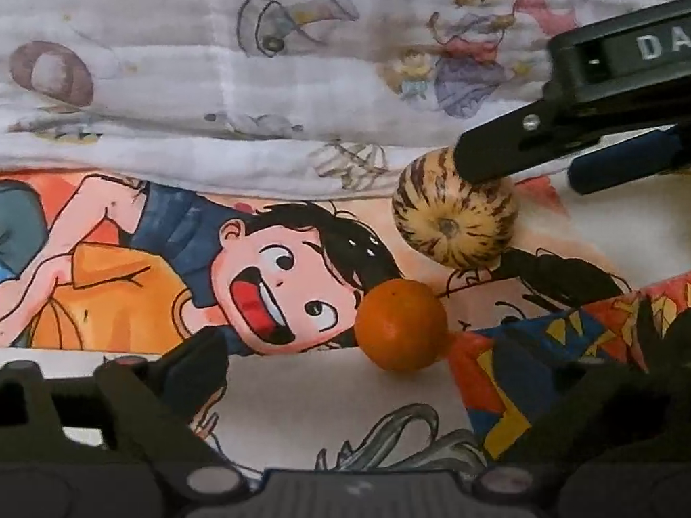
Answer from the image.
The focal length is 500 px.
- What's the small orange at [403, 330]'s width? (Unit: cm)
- Approximately 3.3 cm
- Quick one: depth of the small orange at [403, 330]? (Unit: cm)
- Approximately 16.8 cm
